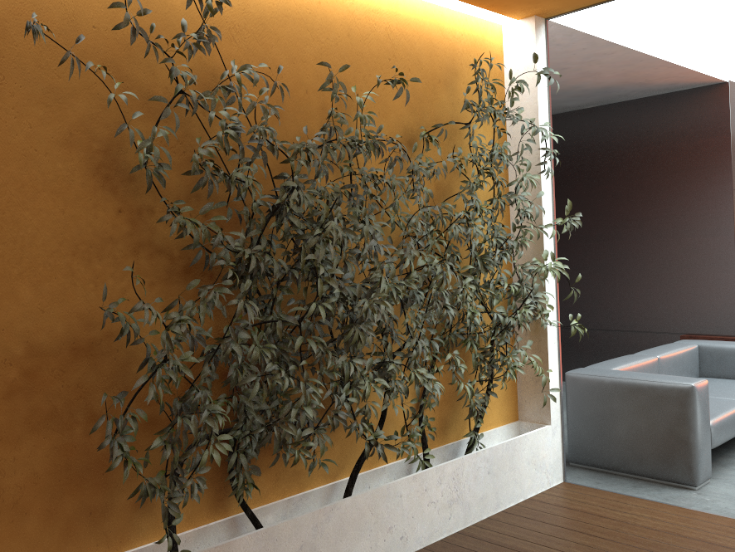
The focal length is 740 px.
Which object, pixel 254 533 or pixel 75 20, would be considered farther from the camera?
pixel 254 533

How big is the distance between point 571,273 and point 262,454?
5463 millimetres

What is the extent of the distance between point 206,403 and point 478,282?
7.13 feet

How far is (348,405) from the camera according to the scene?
10.9ft

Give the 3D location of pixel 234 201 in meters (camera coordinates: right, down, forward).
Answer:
(-0.60, -0.34, 3.35)

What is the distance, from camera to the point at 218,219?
2.99m

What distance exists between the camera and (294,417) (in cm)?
291

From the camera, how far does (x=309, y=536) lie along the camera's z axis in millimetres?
3319

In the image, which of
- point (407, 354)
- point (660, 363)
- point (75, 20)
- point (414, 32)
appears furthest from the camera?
point (660, 363)

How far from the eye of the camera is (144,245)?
3.06 metres

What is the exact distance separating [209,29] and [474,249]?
1.90 metres

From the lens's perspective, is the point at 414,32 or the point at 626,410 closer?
the point at 414,32

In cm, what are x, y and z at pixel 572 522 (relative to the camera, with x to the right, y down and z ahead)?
(114, 136, 406)

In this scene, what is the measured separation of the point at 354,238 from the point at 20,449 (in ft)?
5.19

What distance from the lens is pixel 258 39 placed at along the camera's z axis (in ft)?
11.3

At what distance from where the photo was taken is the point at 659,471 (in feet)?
15.2

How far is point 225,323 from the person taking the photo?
10.9ft

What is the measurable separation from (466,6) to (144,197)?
7.47 metres

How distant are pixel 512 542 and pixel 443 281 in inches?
56.6

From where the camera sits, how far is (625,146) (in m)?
7.54

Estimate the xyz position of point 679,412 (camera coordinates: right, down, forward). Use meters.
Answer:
(1.93, 0.85, 4.51)

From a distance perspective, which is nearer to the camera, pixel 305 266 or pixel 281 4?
pixel 305 266

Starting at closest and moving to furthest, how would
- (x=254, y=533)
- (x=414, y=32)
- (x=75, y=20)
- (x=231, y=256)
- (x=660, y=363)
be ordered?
(x=75, y=20)
(x=254, y=533)
(x=231, y=256)
(x=414, y=32)
(x=660, y=363)
